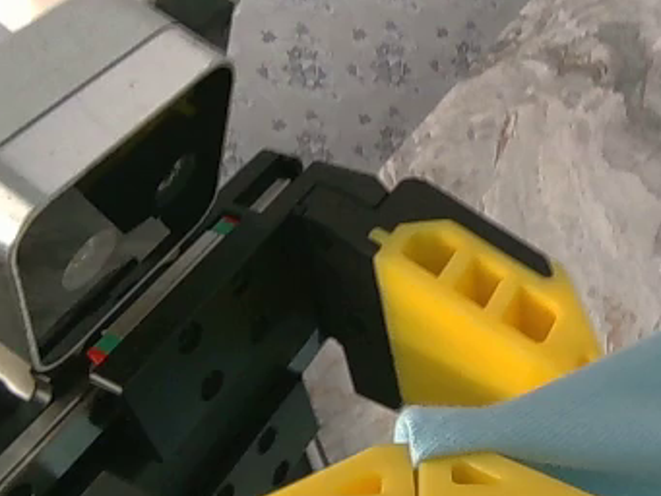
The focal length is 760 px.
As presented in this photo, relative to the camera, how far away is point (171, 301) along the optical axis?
0.15 meters

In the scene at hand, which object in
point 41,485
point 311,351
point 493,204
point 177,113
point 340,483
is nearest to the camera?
point 340,483

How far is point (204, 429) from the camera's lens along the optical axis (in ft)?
0.53

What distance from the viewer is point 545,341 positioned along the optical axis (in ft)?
0.50

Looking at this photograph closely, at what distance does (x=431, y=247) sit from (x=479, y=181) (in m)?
0.44

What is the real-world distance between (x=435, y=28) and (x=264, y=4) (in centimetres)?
17.1

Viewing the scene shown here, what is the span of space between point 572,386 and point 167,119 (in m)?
0.07

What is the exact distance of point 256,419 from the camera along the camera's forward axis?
0.585 feet

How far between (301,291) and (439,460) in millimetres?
95

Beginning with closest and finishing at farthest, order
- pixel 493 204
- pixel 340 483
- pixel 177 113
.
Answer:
pixel 340 483 < pixel 177 113 < pixel 493 204

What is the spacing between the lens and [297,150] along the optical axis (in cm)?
75.0

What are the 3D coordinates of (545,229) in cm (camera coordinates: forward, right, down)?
(50.7, 14.7, -1.3)

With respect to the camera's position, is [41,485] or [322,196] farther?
[322,196]

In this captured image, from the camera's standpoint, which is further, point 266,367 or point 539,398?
point 266,367

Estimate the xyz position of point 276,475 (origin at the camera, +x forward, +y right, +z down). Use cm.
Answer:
(19.2, -1.3, 5.5)

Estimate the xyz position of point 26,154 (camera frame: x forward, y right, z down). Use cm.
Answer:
(9.5, -3.7, -1.2)

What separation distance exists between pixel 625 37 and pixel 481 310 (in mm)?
471

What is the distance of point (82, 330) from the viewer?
0.15 m

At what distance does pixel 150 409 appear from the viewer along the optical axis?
5.69 inches

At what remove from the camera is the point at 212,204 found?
158 mm

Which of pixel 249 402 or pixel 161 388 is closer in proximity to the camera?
pixel 161 388

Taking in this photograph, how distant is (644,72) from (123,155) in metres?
0.48

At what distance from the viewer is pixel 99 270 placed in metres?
0.14
